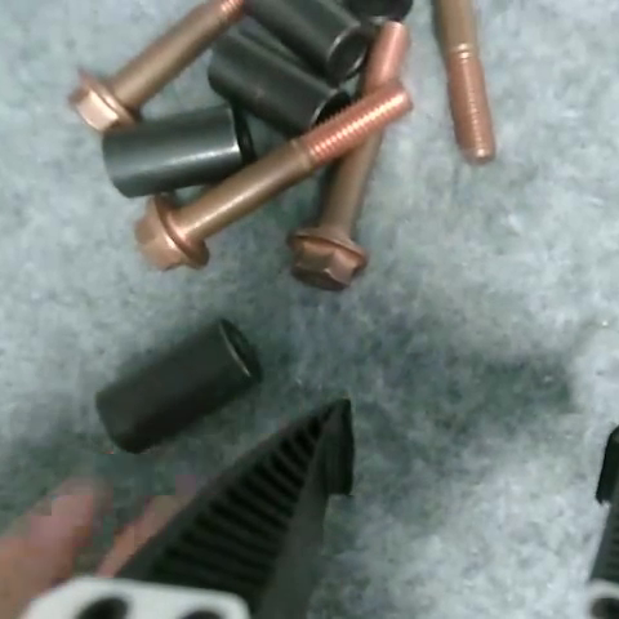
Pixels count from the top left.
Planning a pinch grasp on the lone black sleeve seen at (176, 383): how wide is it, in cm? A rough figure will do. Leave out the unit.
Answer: 2
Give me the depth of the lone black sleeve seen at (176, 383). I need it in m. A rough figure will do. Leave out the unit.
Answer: 0.13
